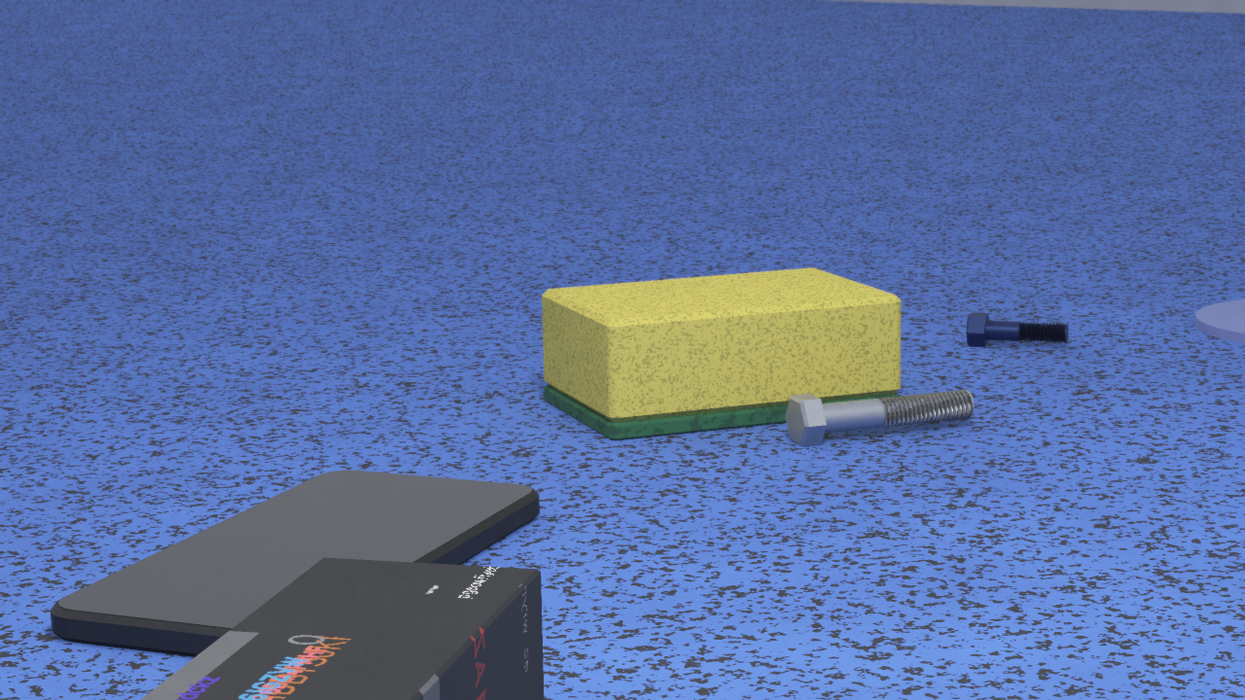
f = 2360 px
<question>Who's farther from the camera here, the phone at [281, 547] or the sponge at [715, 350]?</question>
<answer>the sponge</answer>
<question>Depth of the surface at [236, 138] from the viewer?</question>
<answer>175.1 centimeters</answer>
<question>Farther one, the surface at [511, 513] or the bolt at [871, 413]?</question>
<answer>the bolt at [871, 413]</answer>
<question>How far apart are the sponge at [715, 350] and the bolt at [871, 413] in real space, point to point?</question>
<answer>5.6 centimeters</answer>
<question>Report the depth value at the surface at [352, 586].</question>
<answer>49.5 centimeters</answer>
